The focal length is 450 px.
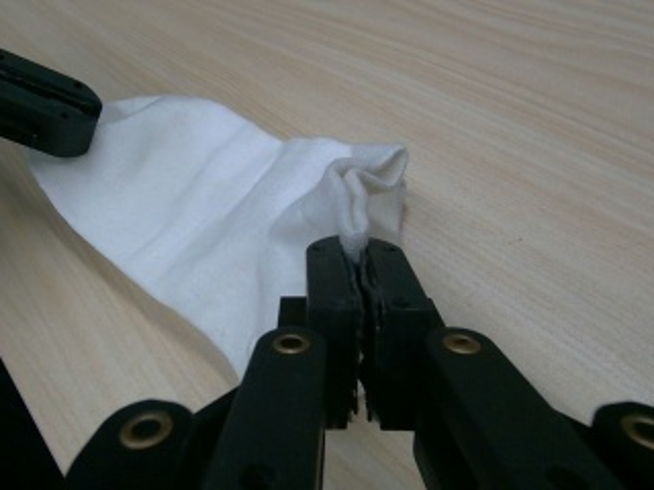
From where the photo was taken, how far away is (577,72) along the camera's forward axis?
0.193m

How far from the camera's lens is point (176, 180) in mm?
188

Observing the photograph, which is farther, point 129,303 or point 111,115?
point 111,115

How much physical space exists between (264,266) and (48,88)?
11.7cm

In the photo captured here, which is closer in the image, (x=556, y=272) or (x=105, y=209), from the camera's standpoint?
(x=556, y=272)

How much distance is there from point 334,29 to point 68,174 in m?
0.152

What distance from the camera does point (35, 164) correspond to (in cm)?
18.4

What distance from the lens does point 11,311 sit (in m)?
0.181

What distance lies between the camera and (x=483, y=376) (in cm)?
6.3

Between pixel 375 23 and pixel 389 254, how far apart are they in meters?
0.182

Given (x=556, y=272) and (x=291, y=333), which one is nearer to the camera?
(x=291, y=333)

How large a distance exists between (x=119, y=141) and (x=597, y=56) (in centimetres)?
21.2

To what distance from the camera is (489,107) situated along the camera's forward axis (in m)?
0.192

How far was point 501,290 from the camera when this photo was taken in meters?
0.151

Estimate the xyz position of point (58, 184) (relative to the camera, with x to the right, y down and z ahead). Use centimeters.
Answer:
(-11.3, -2.5, 18.3)

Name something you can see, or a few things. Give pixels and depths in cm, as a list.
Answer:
- white cloth (215,215): 17.9 cm

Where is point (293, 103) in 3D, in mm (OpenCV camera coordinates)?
(-17, -69, 215)

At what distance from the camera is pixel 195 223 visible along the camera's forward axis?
0.180 metres
